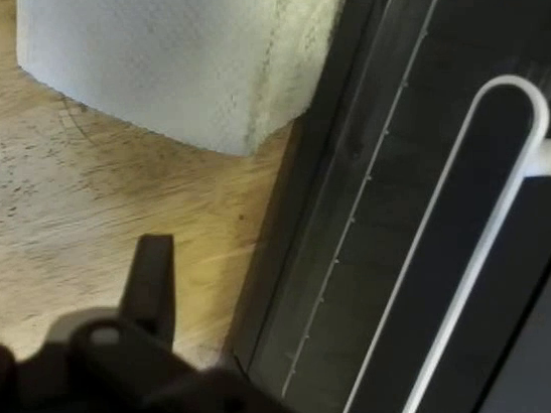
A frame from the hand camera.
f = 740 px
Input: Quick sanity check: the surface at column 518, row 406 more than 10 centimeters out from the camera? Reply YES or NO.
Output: YES
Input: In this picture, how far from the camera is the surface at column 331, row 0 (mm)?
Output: 380 millimeters
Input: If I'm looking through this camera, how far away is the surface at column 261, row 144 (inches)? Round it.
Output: 16 inches
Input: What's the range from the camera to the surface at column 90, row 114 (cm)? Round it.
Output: 40 centimeters
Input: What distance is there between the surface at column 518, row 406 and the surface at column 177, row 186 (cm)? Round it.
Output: 23 centimeters
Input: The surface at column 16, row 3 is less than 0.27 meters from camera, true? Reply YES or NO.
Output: NO
